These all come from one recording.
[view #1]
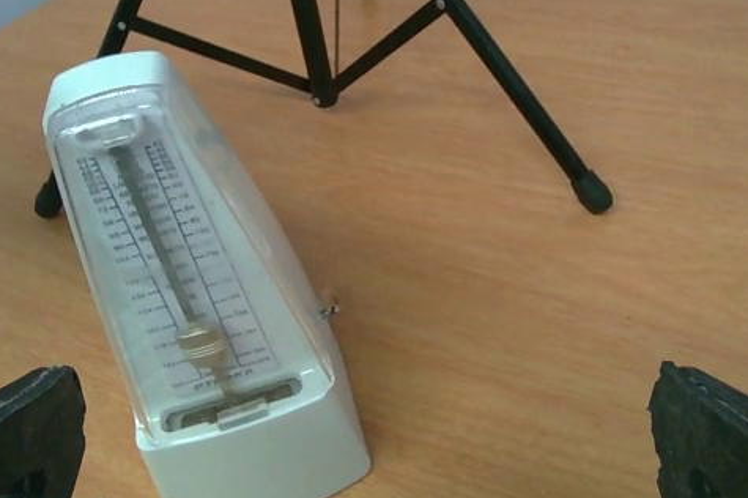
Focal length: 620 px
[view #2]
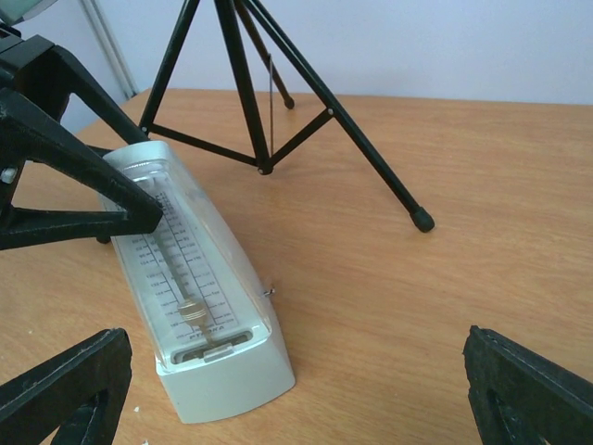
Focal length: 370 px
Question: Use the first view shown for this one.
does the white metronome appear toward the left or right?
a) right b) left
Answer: b

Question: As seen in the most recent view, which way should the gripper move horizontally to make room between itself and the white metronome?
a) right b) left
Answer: a

